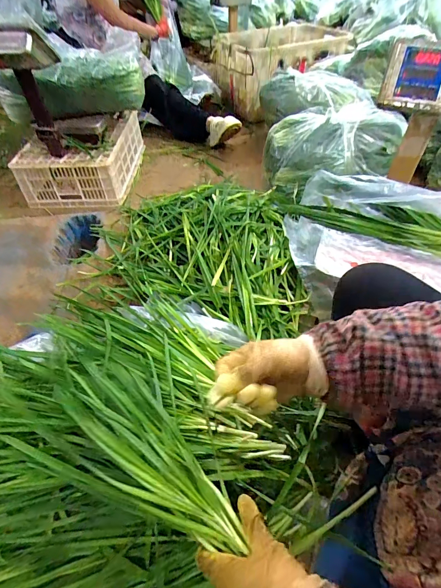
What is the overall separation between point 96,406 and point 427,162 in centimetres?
149.2

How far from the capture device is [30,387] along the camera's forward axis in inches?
20.26

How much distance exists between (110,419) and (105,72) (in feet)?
4.328

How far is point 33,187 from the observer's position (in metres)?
1.296

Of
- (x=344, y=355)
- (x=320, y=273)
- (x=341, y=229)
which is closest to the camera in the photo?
(x=344, y=355)

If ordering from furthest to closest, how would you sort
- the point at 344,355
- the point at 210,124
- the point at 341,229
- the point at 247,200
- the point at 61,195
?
the point at 210,124 > the point at 61,195 > the point at 247,200 > the point at 341,229 > the point at 344,355

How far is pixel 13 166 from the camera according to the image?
124.4cm

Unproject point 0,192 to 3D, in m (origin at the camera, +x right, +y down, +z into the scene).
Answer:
(-0.926, -0.429, 1.396)

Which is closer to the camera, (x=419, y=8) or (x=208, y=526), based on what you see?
(x=208, y=526)

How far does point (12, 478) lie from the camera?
41.7 centimetres

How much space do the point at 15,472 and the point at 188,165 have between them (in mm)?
1461

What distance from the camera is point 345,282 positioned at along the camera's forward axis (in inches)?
19.64

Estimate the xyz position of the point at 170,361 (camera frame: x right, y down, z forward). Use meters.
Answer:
(-0.082, 0.112, 0.550)

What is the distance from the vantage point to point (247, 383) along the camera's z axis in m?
0.323

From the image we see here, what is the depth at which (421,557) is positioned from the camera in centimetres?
32.9

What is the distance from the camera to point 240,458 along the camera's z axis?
18.66 inches

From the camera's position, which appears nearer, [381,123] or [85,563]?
[85,563]

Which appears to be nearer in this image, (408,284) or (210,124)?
(408,284)

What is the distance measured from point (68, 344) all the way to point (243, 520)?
40.9 cm

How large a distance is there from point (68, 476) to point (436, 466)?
1.370 ft

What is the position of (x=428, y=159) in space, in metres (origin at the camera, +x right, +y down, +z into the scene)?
(0.831, -0.538, 1.320)

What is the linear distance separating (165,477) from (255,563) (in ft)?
0.412

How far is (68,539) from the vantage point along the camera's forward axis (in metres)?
0.410
